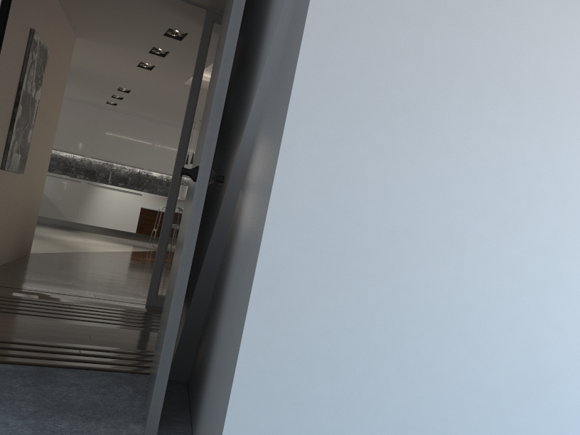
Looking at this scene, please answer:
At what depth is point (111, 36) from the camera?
7.01 meters

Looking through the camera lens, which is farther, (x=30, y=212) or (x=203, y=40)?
(x=30, y=212)

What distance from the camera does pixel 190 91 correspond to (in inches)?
208

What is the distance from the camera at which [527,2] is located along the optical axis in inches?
72.3

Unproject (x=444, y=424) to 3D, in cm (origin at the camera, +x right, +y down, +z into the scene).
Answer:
(46, 61, 181)

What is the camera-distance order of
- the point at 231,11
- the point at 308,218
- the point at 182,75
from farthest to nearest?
the point at 182,75
the point at 231,11
the point at 308,218

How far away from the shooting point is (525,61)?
6.03 ft

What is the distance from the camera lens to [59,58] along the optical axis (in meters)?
6.74

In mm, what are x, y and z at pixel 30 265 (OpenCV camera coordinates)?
(-2504, 469, 6394)

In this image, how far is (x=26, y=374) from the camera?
2.82 meters

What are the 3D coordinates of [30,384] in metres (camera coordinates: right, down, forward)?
(-1.06, 0.69, 2.69)

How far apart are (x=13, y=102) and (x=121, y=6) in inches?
51.8

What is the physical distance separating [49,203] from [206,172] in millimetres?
11186

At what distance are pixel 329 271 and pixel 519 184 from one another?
65cm

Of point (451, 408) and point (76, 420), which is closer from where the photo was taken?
point (451, 408)

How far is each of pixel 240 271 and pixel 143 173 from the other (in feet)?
40.2

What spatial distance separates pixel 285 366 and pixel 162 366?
68cm

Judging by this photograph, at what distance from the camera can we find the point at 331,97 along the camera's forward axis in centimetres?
172

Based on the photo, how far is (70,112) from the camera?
12.9 m

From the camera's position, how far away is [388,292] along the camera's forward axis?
1764mm

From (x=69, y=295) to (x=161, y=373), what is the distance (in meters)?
3.12

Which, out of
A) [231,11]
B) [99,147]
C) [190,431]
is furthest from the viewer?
[99,147]

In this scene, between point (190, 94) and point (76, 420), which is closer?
point (76, 420)
